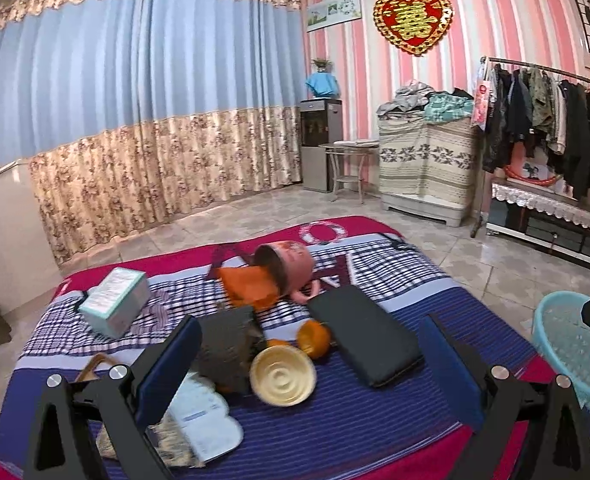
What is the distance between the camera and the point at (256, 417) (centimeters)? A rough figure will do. 20 centimeters.
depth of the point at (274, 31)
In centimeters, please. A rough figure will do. 229 centimeters.
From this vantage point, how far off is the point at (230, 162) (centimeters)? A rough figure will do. 255 centimeters.
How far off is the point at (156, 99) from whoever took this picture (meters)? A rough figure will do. 1.82 meters.
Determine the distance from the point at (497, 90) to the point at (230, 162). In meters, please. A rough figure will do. 2.43 meters.
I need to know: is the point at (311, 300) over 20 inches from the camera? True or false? False.
